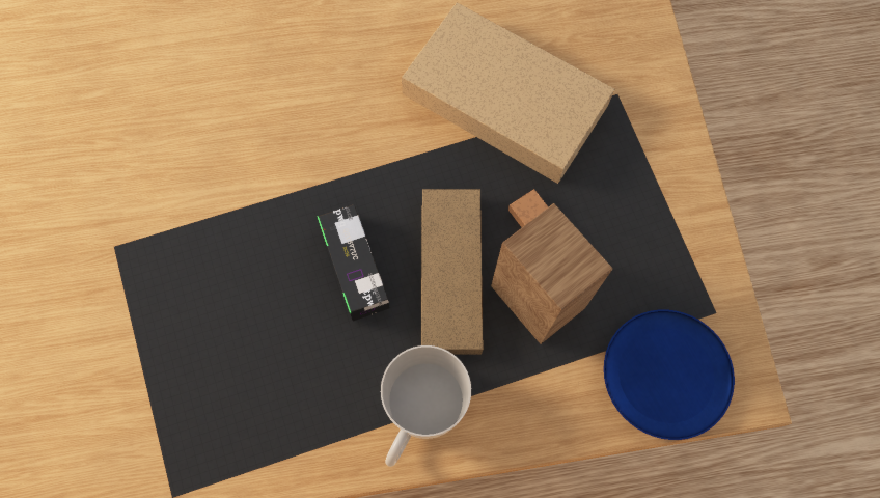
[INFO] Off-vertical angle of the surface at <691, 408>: 90 deg
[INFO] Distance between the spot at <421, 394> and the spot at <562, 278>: 216 mm
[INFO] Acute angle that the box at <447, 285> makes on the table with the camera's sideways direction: 90 deg
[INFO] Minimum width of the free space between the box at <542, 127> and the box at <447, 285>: 65 mm
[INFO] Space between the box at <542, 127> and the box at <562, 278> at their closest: 89 mm
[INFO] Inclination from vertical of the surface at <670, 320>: 65 deg
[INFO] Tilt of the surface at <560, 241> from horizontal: 0 deg
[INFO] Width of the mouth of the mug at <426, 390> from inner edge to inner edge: 87 mm
